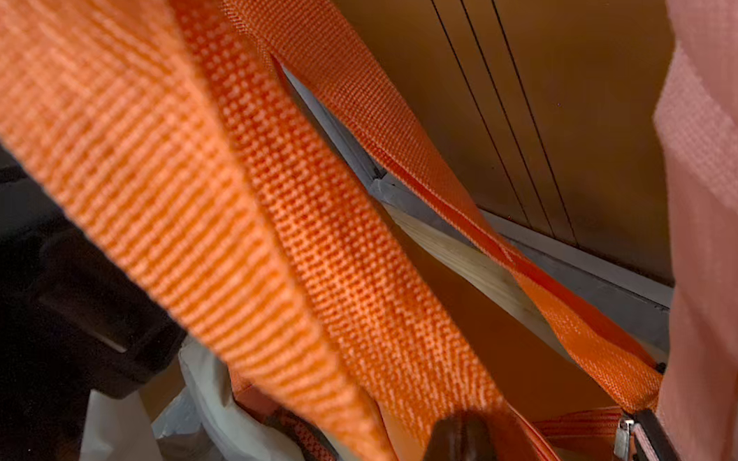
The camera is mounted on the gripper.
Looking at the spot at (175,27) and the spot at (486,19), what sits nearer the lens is the spot at (175,27).
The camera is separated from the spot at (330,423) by 82 millimetres.
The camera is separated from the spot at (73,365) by 155 millimetres.
